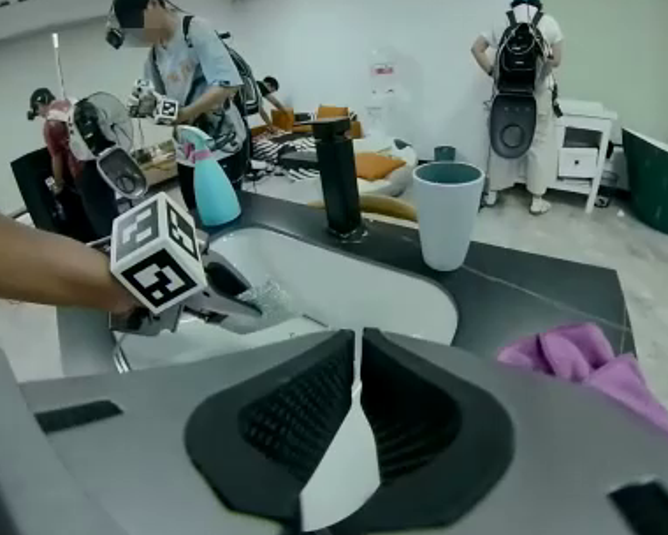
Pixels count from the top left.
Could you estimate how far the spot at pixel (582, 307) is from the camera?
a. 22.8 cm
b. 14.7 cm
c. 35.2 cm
a
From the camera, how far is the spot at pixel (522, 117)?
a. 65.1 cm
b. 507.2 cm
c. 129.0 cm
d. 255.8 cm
c
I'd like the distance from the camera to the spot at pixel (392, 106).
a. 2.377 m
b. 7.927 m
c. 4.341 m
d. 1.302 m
a
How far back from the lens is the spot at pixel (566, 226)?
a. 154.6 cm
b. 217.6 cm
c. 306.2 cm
a
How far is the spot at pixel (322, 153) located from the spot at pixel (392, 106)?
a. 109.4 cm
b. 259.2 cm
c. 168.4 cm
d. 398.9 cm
b
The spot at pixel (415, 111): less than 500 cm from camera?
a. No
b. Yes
b
